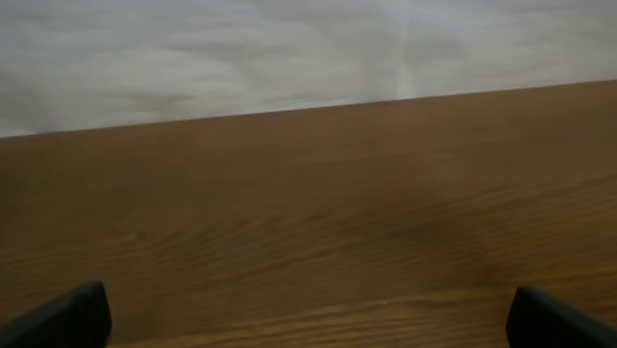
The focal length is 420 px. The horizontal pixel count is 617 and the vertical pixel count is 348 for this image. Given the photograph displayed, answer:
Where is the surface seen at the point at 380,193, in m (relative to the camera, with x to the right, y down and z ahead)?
(0.077, 0.020, 0.449)

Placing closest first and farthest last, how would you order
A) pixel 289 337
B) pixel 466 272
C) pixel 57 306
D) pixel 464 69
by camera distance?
pixel 57 306 → pixel 289 337 → pixel 466 272 → pixel 464 69

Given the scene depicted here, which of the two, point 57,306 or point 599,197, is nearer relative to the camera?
point 57,306

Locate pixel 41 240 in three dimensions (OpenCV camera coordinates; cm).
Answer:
(-25.5, 6.4, 39.5)

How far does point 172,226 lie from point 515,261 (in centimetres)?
31.4

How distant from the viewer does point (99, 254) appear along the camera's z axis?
1.237ft

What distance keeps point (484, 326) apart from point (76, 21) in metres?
0.573

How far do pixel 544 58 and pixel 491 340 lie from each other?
1.838ft

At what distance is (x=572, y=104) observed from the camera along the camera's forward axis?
0.641m

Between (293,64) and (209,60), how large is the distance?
12.1cm

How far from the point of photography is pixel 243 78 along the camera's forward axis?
0.613 meters

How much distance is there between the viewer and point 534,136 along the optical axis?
550 mm

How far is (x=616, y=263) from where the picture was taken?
13.76 inches

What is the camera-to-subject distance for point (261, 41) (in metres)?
0.589

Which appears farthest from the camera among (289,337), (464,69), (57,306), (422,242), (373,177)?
(464,69)

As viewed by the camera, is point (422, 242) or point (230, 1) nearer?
point (422, 242)

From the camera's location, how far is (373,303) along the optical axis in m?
0.322

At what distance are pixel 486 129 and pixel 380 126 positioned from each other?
146 mm

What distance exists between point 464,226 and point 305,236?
0.496ft

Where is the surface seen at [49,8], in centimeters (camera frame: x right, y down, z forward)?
(-33.0, -21.1, 51.4)

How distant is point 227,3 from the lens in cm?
55.3

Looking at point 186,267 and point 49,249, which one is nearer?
point 186,267

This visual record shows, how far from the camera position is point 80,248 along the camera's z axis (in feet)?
1.262
